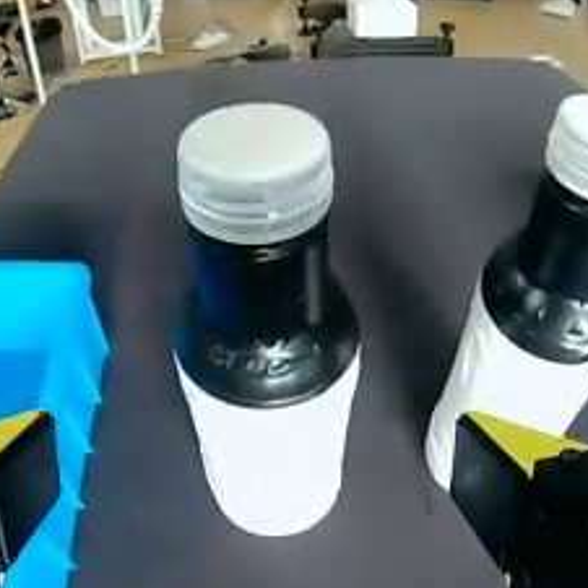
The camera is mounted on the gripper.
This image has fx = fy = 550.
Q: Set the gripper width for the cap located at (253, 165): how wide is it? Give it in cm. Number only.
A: 4
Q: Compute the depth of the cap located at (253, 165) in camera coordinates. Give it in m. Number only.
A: 0.13
